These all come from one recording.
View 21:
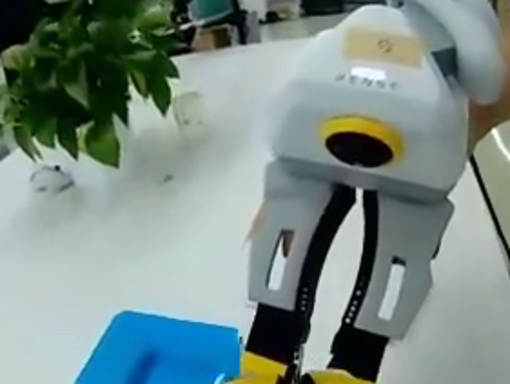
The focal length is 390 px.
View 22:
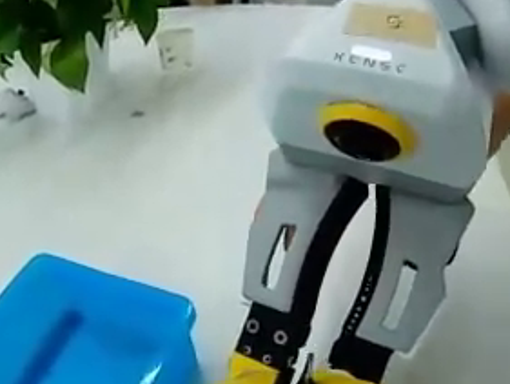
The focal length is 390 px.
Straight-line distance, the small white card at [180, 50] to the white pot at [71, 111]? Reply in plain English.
My estimate is 221 mm.

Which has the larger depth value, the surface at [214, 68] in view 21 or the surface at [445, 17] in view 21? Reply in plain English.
I'd go with the surface at [214, 68] in view 21.

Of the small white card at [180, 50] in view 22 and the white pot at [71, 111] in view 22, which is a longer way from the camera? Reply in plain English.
The more distant is the small white card.

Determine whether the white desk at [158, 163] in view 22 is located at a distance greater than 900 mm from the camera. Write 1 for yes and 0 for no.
0

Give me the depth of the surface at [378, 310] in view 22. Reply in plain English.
I'd estimate 132 mm.

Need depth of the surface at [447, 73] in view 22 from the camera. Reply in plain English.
84 mm or so.

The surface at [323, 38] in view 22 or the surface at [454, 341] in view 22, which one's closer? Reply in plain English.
I'd say the surface at [323, 38] in view 22.

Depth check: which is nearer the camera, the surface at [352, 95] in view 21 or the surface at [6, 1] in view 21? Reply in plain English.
Pretty sure it's the surface at [352, 95] in view 21.

